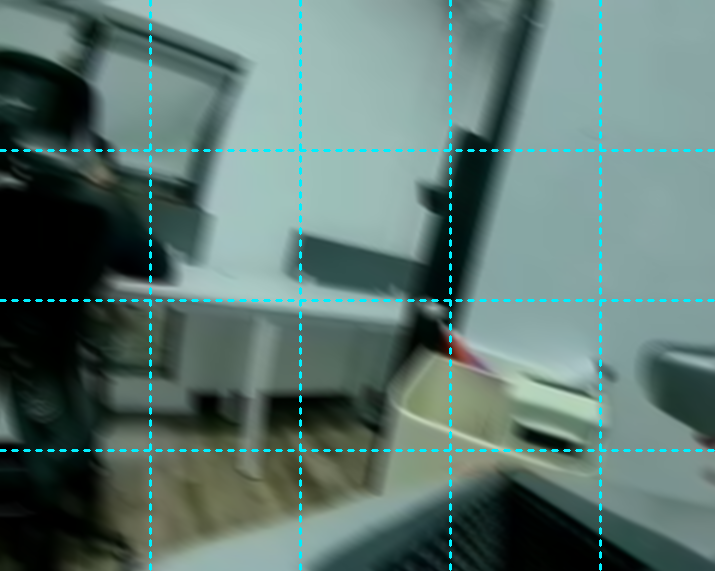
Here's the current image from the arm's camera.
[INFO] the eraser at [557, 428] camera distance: 0.16 meters
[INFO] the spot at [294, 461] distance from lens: 1.82 meters
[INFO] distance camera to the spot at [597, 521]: 0.06 meters
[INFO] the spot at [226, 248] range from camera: 2.05 meters
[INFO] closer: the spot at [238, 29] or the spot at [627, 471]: the spot at [627, 471]
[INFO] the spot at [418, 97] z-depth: 2.29 meters
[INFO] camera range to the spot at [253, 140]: 1.98 meters
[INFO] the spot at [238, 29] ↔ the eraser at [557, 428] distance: 2.24 meters
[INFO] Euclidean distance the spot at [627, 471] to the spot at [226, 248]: 2.06 meters
